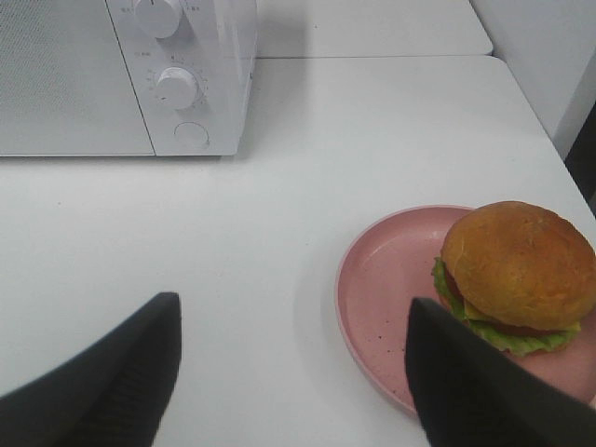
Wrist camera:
d(the spot at pixel (105, 203), the spot at pixel (560, 283)) (millimeters): 421
distance from camera to the burger seen at (517, 264) (millimeters): 315
estimated depth of the pink plate seen at (382, 290) (millimeters): 406
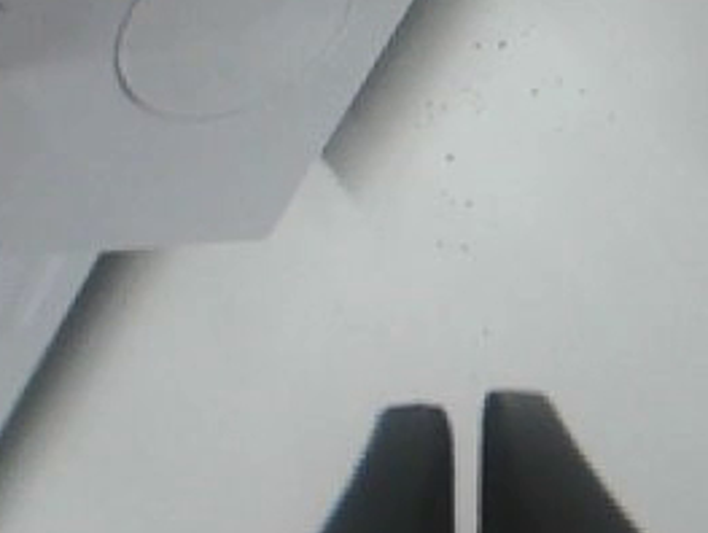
d(the round button seen at (235, 17), the spot at pixel (399, 418)) (millimeters): 76
distance from camera to the round button seen at (235, 17) (millimeters): 176
estimated depth of the spot at pixel (98, 397) (millimeters): 283
